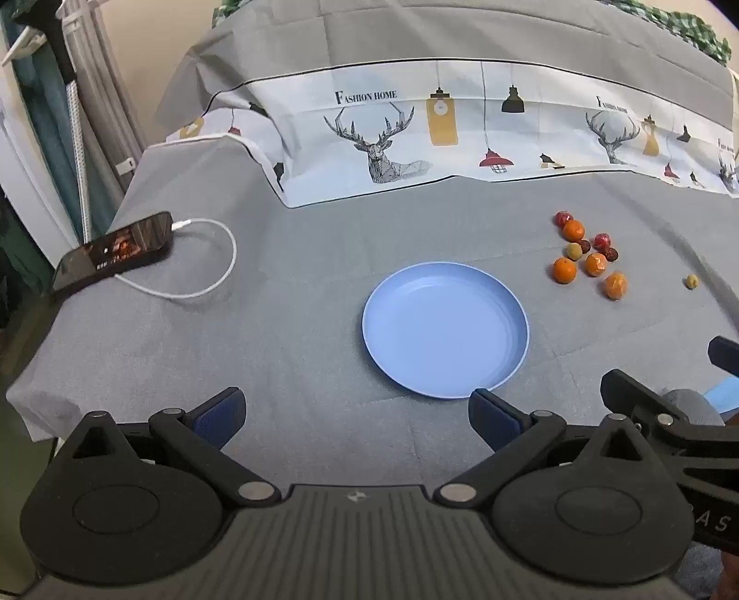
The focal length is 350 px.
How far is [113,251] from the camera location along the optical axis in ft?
0.97

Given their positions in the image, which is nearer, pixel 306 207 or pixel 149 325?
pixel 149 325

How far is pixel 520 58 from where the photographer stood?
1.726 ft

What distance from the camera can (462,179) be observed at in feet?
2.00

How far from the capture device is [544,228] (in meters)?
0.51

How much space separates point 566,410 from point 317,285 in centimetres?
35.6

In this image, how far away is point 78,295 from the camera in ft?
0.89

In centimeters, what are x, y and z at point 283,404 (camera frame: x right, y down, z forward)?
(-7.7, 9.8, 32.9)

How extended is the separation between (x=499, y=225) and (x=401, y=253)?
179mm

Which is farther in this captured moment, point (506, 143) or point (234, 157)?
point (506, 143)

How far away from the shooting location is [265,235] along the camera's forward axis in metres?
0.50

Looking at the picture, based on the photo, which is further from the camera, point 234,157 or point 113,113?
point 113,113

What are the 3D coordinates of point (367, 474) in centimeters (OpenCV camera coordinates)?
(0.8, 16.5, 30.9)

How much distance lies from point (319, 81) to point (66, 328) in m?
0.61

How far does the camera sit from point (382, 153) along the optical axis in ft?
2.14

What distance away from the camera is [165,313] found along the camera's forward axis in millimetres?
284

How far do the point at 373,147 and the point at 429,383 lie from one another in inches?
20.02

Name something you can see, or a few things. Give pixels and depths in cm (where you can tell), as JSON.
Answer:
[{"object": "phone", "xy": [113, 252], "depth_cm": 29.3}, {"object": "printed deer cloth", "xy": [462, 134], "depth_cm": 65.2}, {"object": "light blue plate", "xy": [513, 319], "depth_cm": 39.1}, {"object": "white charging cable", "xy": [224, 277]}]
